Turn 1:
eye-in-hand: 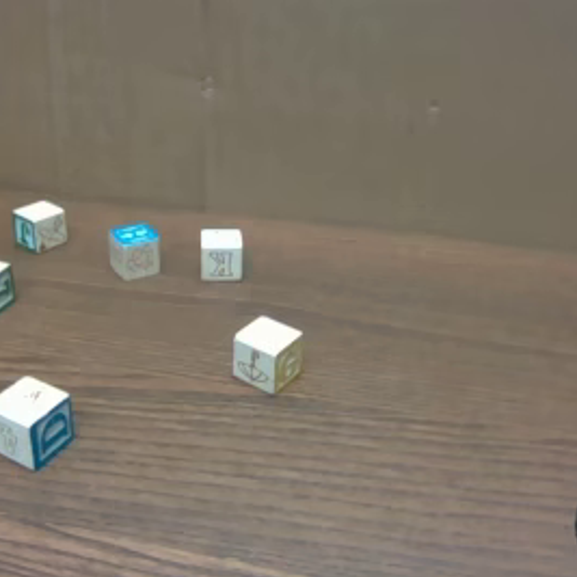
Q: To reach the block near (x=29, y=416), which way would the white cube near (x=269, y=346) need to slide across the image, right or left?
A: Left.
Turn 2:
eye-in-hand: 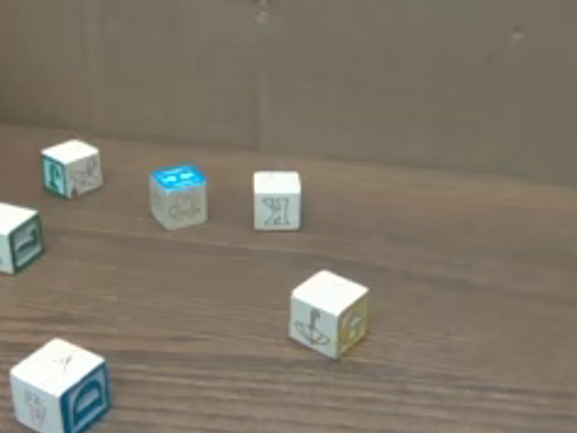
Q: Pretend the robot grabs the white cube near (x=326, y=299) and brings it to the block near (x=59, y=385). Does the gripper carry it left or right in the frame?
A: Left.
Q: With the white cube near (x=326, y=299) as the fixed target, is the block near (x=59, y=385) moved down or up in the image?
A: Up.
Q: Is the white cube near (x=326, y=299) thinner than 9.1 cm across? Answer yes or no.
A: Yes.
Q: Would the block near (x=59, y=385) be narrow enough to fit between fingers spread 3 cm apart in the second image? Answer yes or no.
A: No.
